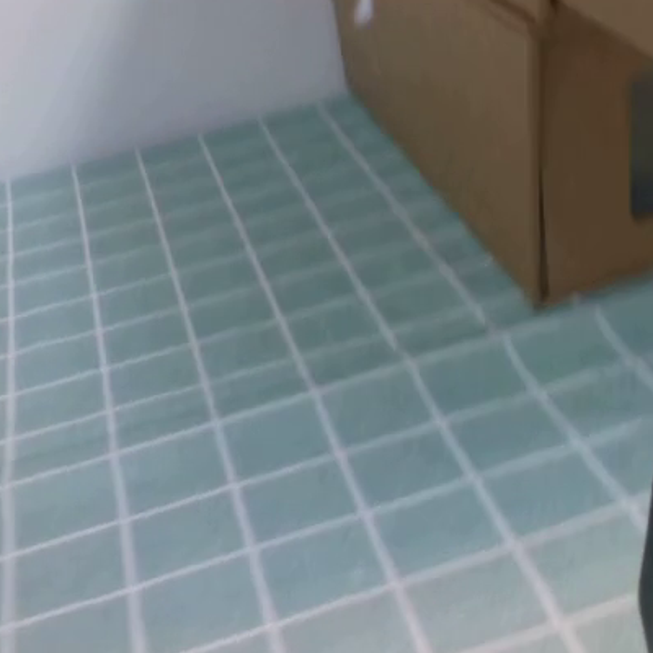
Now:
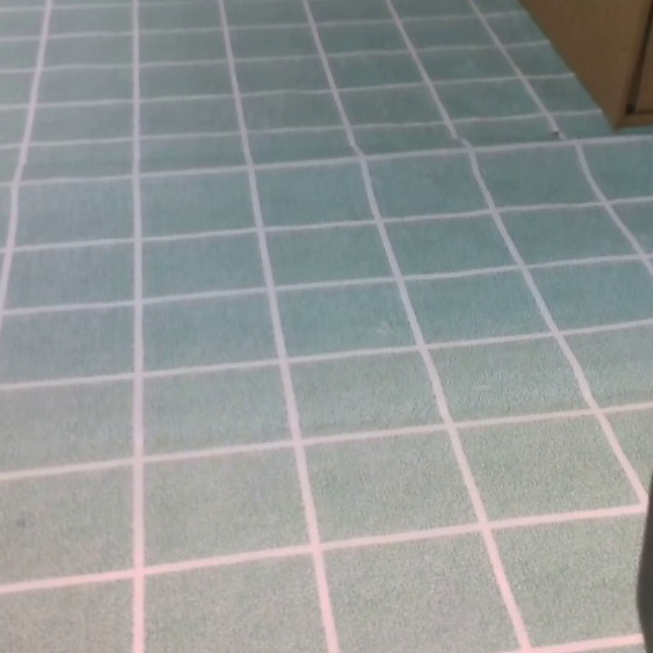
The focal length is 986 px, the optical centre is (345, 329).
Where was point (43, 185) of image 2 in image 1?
[31, 481]
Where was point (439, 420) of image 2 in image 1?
out of view
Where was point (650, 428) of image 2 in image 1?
[610, 631]
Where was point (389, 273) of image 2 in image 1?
[355, 508]
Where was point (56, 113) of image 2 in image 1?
[33, 398]
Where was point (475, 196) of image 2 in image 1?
[421, 410]
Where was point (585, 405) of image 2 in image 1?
[550, 621]
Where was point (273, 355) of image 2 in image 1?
[261, 621]
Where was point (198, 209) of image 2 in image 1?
[174, 476]
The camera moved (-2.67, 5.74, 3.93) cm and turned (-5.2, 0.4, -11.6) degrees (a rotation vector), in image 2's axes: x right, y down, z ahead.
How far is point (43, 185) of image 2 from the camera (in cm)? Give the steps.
In image 1: (31, 481)
Lens distortion: small
Without the rotation = (31, 481) rotated by (5.2, -0.4, 11.6) degrees = (11, 325)
Parallax in y = 325 − 185 = 140 px
Pixels from centre = 325 − 329 = -4 px
Depth = (focal length × move down − pixels from centre × move ahead) / parallax = (986 × 5.74 − (-4) × 3.93) / 140 = (5659.64 − (-15.72)) / 140 = 5675.36 / 140 = 40.5 cm
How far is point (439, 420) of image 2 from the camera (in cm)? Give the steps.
In image 1: out of view, so can't triangulate
Depth by eye ≈ 31.2 cm
